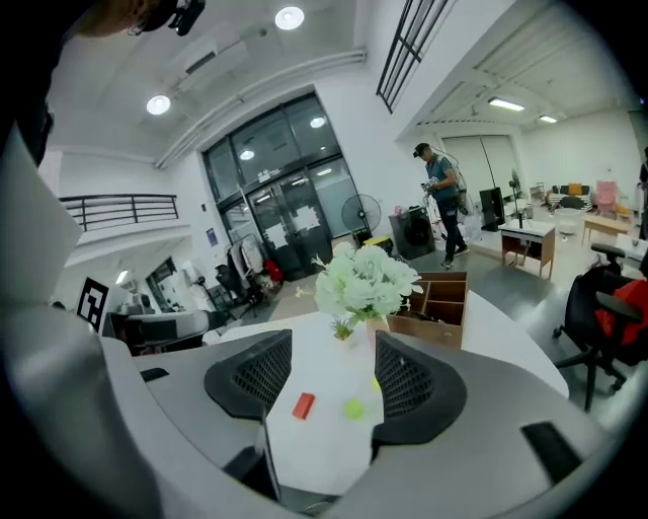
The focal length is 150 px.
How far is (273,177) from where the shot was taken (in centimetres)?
321.4

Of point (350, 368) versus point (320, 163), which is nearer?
point (350, 368)

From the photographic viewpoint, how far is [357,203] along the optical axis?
3.260m

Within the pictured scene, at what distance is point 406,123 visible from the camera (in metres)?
2.088

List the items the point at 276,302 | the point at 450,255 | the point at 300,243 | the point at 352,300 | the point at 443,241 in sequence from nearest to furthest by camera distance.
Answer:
1. the point at 352,300
2. the point at 450,255
3. the point at 443,241
4. the point at 276,302
5. the point at 300,243

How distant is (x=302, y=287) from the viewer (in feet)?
10.703

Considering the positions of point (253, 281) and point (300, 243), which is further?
point (300, 243)

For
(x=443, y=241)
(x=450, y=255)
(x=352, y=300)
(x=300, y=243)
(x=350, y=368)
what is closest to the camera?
(x=352, y=300)

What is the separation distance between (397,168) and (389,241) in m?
1.718

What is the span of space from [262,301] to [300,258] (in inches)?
52.89

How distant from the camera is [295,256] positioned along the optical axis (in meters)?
3.742

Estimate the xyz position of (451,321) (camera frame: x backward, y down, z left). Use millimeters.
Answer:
(-311, 157, -296)

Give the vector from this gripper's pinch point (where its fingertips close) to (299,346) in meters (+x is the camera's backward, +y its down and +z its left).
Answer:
(-0.390, 0.257, 0.112)

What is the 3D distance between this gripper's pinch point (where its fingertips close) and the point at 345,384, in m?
0.313

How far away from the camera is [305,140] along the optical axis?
3091mm

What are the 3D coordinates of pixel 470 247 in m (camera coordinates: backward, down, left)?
(-2.185, -0.199, -2.452)

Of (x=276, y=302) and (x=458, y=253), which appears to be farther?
(x=276, y=302)

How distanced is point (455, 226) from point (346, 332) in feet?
7.340

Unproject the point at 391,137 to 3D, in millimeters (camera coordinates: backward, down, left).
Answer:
(-2692, -2640, -1273)

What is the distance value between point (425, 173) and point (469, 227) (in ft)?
4.887

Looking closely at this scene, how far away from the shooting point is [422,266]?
2268mm

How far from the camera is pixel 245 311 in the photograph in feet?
9.381

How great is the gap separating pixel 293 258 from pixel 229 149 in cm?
349.0

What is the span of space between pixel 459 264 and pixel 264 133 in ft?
16.305

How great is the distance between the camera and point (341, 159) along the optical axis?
3.181m

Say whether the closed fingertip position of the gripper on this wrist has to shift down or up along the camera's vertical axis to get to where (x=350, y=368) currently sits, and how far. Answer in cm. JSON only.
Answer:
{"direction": "down", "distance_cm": 22.7}

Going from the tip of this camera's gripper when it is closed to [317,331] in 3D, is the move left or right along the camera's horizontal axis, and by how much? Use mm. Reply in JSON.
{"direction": "left", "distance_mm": 50}
